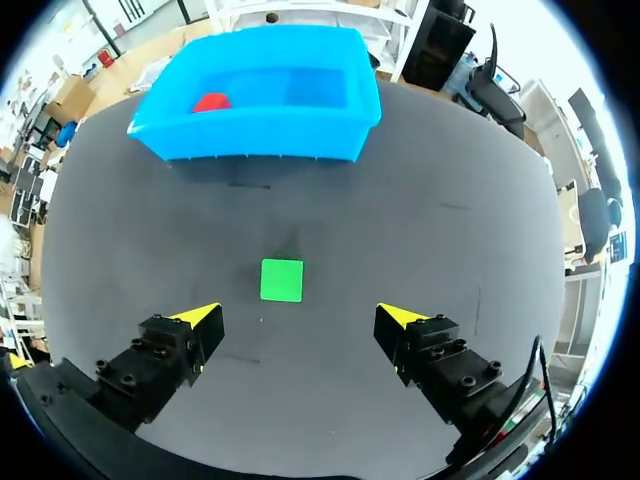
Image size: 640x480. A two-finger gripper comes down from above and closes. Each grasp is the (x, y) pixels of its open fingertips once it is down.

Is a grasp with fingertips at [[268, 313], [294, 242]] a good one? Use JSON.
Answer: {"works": true}

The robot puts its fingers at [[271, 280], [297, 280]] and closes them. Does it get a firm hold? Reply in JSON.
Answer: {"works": false, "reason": "too_narrow"}

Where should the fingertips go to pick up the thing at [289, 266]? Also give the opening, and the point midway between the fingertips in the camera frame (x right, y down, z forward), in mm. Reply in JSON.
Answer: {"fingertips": [[253, 278], [316, 281]], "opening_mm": 50, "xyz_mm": [-19, 37, 164]}

